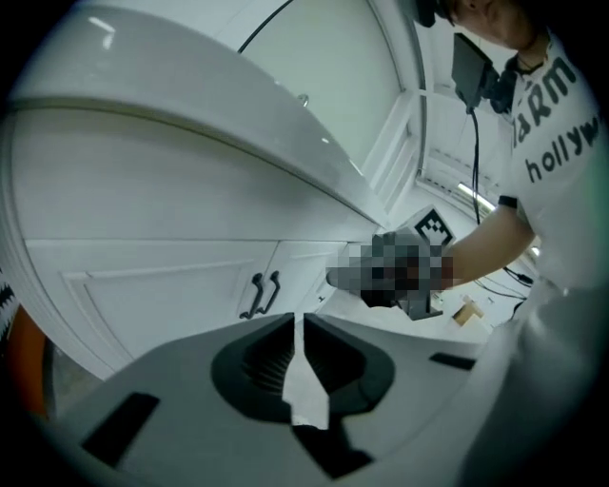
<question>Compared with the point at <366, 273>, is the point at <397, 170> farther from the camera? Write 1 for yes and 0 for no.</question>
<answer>1</answer>
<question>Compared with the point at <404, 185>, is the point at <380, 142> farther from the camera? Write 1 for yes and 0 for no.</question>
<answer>0</answer>
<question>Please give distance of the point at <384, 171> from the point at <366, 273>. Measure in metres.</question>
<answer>2.47</answer>
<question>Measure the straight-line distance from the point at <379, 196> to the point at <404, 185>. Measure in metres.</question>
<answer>1.04</answer>
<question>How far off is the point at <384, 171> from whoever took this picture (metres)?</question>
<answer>1.97</answer>
